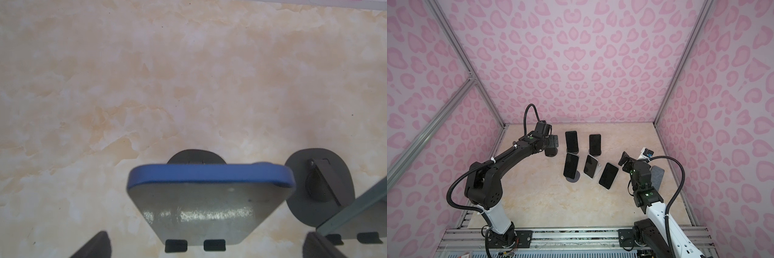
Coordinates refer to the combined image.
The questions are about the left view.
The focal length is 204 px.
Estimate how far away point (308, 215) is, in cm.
22.8
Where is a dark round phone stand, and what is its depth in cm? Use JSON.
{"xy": [195, 157], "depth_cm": 24.2}
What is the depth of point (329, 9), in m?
0.302
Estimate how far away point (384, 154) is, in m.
0.249
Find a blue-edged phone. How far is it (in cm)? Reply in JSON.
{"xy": [206, 203], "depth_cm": 9.5}
